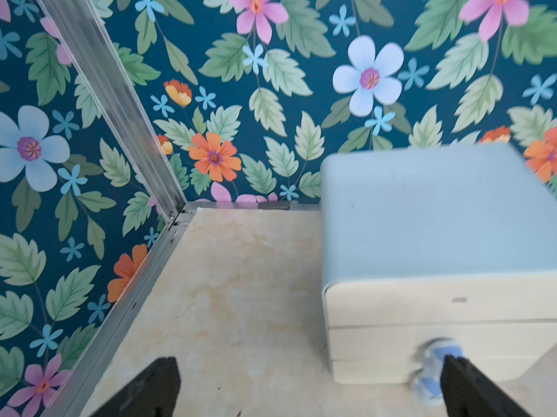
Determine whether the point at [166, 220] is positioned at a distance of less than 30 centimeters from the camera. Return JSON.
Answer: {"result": false}
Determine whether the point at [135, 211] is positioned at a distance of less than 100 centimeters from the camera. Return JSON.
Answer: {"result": true}
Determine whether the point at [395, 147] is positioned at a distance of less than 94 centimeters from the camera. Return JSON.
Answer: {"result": true}
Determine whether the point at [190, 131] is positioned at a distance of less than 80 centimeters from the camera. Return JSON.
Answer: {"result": true}
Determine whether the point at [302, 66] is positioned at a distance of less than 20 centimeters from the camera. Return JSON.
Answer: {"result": false}
